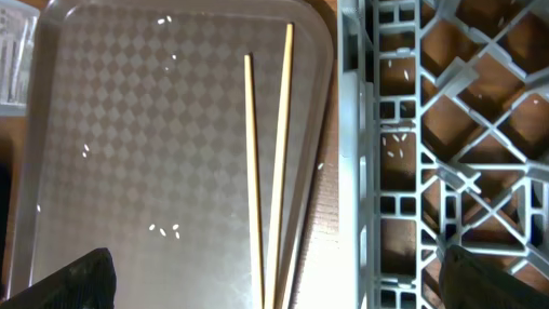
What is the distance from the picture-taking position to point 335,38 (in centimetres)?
26.3

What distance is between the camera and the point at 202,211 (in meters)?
0.307

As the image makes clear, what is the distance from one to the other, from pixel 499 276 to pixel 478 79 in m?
0.198

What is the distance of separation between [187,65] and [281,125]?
102 mm

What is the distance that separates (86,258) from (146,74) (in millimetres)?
261

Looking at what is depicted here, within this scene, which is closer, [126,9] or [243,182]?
[243,182]

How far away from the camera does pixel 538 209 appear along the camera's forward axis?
8.53 inches

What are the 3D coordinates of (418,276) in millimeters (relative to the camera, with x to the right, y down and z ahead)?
(99, 83, 239)

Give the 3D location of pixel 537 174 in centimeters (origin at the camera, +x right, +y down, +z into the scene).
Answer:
(16.2, 1.2, 21.2)

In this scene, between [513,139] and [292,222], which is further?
[292,222]

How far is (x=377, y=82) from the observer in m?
0.249

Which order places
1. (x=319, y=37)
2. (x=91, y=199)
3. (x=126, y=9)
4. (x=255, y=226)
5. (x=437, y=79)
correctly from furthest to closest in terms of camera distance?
(x=91, y=199) → (x=126, y=9) → (x=255, y=226) → (x=319, y=37) → (x=437, y=79)

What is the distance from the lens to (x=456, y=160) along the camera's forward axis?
0.232 m

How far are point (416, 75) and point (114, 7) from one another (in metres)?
0.278

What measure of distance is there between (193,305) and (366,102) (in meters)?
0.235

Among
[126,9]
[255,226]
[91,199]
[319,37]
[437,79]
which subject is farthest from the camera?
[91,199]

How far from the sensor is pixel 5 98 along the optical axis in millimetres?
333

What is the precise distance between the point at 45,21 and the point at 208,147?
0.717 feet

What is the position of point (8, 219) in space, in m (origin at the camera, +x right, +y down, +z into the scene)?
(-0.296, 0.073, 0.392)

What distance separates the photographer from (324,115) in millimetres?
269

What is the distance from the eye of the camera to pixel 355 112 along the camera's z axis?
0.555 ft

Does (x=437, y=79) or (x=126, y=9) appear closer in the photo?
(x=437, y=79)

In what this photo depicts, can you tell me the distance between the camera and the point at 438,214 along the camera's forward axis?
24.0 centimetres
